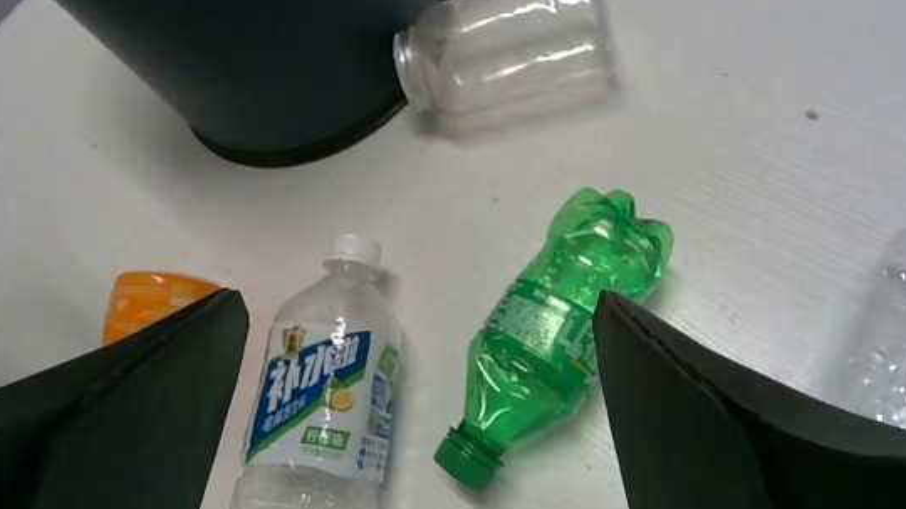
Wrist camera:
> If this image is rotated 90 degrees counterclockwise, would the green plastic bottle at <534, 351> end up above or below the gripper?
above
> Should the gripper head left in the camera's view if it wants to get sideways closer to the green plastic bottle at <534, 351>?
no
